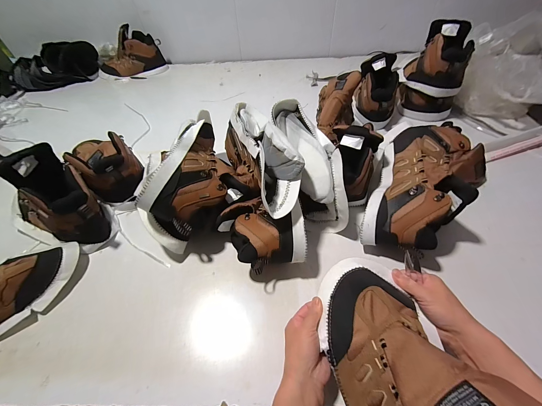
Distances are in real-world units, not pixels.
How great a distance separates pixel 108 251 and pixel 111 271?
0.175 feet

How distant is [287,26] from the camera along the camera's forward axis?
1.04 metres

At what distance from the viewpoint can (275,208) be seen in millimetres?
408

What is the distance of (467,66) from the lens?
0.67 meters

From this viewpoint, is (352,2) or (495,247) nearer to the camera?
(495,247)

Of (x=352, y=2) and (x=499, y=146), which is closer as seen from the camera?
(x=499, y=146)

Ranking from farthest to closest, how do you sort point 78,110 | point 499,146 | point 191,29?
1. point 191,29
2. point 78,110
3. point 499,146

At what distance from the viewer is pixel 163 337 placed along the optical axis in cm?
40.6

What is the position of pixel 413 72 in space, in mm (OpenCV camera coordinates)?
(415, -380, 711)

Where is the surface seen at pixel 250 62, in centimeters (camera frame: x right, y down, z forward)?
(-9.4, -63.3, 110.0)

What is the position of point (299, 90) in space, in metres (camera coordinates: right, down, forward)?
(0.106, -0.420, 0.914)

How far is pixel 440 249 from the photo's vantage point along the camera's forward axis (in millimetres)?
469

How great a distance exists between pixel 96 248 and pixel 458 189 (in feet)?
2.28

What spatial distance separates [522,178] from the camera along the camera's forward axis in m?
0.60

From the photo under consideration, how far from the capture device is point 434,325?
1.127 ft

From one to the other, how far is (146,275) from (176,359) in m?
0.17

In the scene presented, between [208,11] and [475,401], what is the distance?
1317 millimetres

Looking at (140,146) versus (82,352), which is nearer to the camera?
(82,352)

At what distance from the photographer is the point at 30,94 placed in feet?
3.23

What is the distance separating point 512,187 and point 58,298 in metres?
1.00

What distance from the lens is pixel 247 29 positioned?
1.04 meters

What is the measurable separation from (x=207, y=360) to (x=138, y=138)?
0.67 m

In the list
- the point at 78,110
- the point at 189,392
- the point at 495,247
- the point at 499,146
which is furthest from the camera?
the point at 78,110
